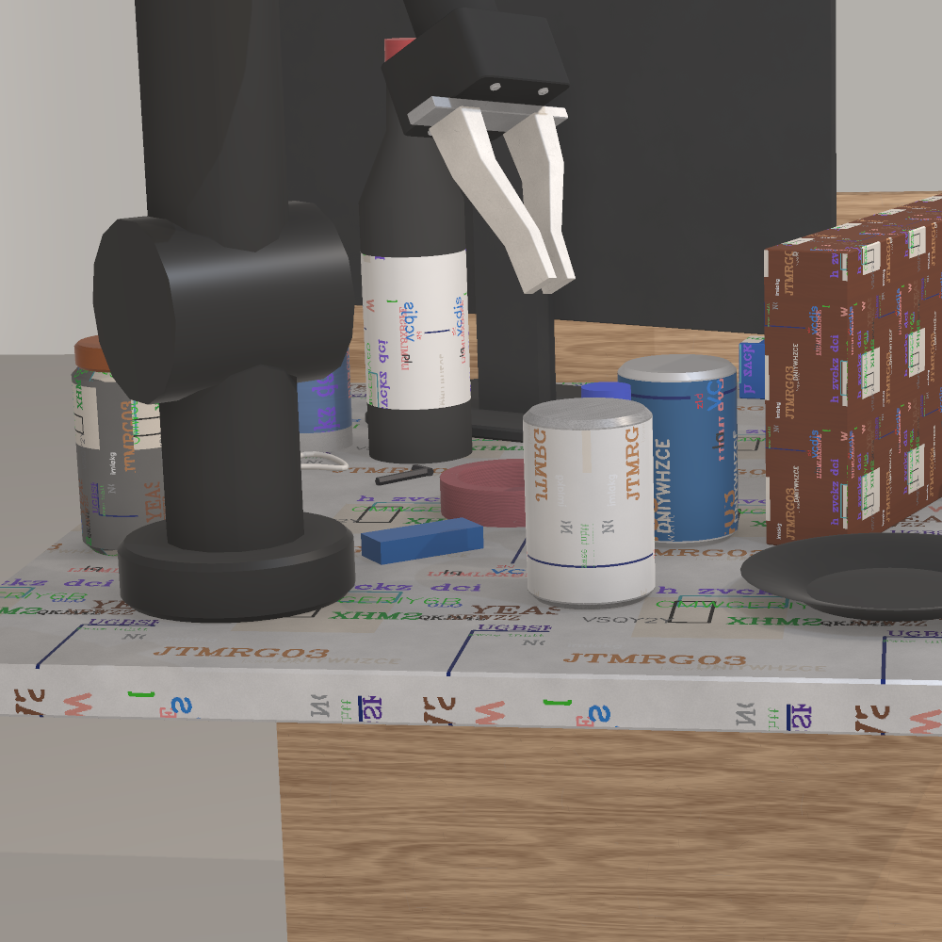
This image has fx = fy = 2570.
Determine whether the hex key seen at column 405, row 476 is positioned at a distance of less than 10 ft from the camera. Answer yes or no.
yes
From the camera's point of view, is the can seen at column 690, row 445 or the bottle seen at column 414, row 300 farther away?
The bottle is the more distant one.
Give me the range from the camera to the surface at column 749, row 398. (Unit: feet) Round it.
Roughly 7 ft.
